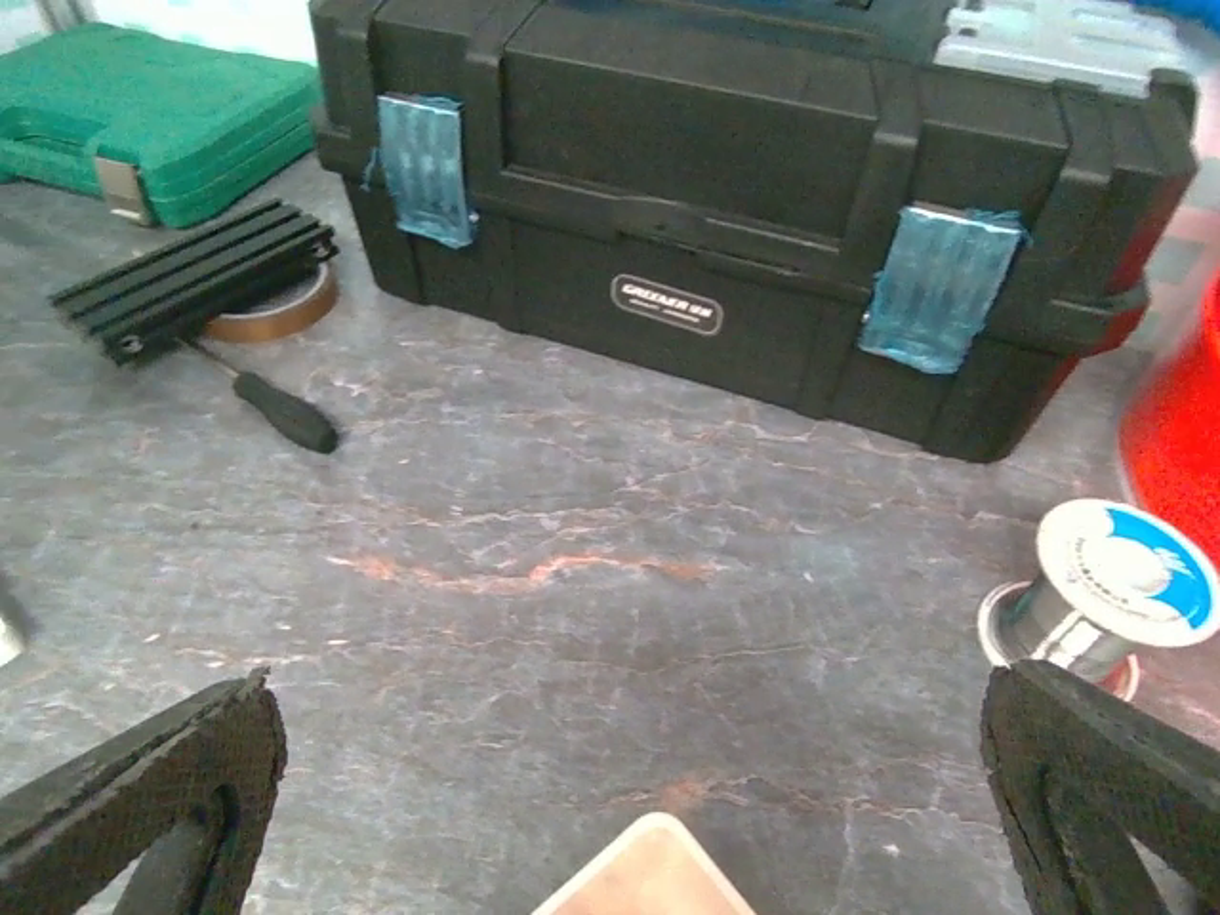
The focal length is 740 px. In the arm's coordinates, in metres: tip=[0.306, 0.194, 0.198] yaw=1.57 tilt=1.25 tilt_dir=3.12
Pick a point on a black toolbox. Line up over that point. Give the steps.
Black toolbox: pixel (675, 180)
Going straight down, the gripper lands: below the image
Offset right in the image ≈ 0.029 m
Offset up in the image ≈ 0.277 m
Image right, in the arm's axes = (cos(yaw), sin(yaw)) = (cos(1.57), sin(1.57)) = (0.001, 1.000)
Image up, in the arm's axes = (-sin(yaw), cos(yaw)) = (-1.000, 0.001)
Move = offset right × image right + offset up × image up = 0.029 × (0.001, 1.000) + 0.277 × (-1.000, 0.001) = (-0.277, 0.029) m
Goal = tip + move = (0.306, 0.194) + (-0.277, 0.029) = (0.029, 0.223) m
Length of the move = √((-0.277)² + 0.029²) = 0.279 m
Lined up to begin with (within 0.02 m)? 0.279 ≥ 0.02, so no
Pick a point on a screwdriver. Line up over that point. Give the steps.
Screwdriver: pixel (298, 420)
Going straight down, the gripper lands: below the image
Offset right in the image ≈ -0.153 m
Offset up in the image ≈ 0.230 m
Image right, in the arm's axes = (cos(yaw), sin(yaw)) = (cos(1.57), sin(1.57)) = (0.001, 1.000)
Image up, in the arm's axes = (-sin(yaw), cos(yaw)) = (-1.000, 0.001)
Move = offset right × image right + offset up × image up = -0.153 × (0.001, 1.000) + 0.230 × (-1.000, 0.001) = (-0.230, -0.153) m
Goal = tip + move = (0.306, 0.194) + (-0.230, -0.153) = (0.076, 0.041) m
Length of the move = √((-0.230)² + (-0.153)²) = 0.276 m
Lined up to begin with (within 0.02 m)? 0.276 ≥ 0.02, so no
